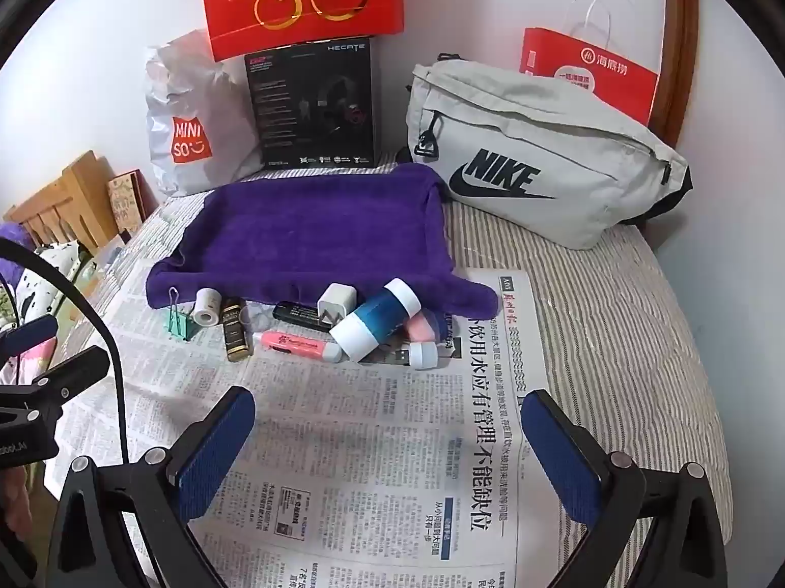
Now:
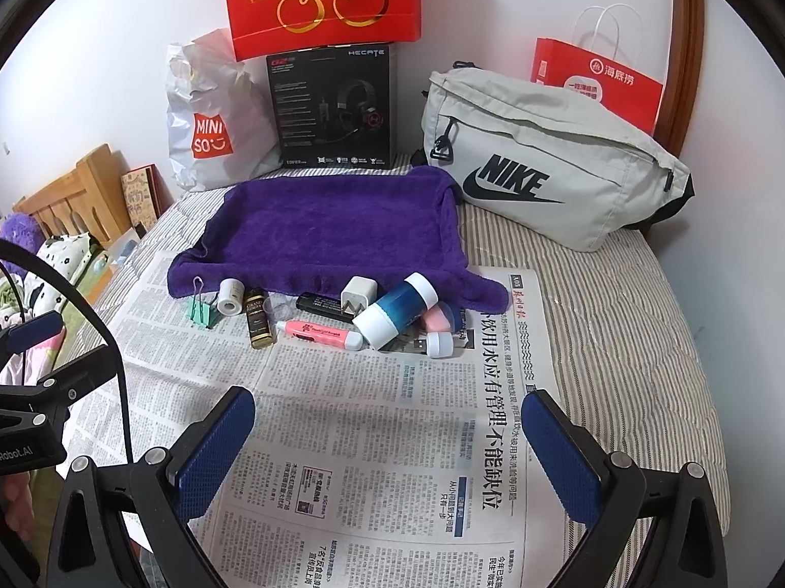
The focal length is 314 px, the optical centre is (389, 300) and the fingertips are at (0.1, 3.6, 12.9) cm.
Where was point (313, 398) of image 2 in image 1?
[290, 414]
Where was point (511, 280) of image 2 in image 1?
[501, 282]
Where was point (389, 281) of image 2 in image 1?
[369, 287]
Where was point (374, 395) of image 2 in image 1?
[353, 412]
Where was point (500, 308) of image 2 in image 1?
[489, 313]
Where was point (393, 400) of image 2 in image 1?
[373, 416]
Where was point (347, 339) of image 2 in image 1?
[325, 351]
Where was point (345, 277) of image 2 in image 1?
[323, 284]
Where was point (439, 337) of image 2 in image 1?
[423, 347]
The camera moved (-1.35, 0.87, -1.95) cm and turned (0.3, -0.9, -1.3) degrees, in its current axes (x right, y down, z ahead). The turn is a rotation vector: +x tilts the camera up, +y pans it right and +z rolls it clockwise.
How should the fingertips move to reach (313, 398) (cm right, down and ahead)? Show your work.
In image 1: (290, 414)
Lens distortion: too large to triangulate
Depth ≈ 25.5 cm
Right of the camera ≈ -6.5 cm
Down from the camera ≈ 8.4 cm
From the fingertips = (right, down, depth) − fingertips = (-6.5, 8.4, 25.5) − (0.1, 3.6, 12.9) = (-6.6, 4.8, 12.6) cm
Is that point where the fingertips would close? no
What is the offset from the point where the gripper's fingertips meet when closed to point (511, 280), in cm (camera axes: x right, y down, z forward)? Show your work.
In image 1: (501, 282)
Lens distortion: small
Corrected for the turn = (501, 282) rotated by (-0.3, 0.9, 1.3) degrees = (507, 286)
Shift in y = 286 − 280 = 6 px, too small to triangulate
Depth ≈ 33.6 cm
Right of the camera ≈ 13.9 cm
Down from the camera ≈ -2.3 cm
From the fingertips = (right, down, depth) − fingertips = (13.9, -2.3, 33.6) − (0.1, 3.6, 12.9) = (13.8, -5.9, 20.7) cm
Is that point where the fingertips would close? no
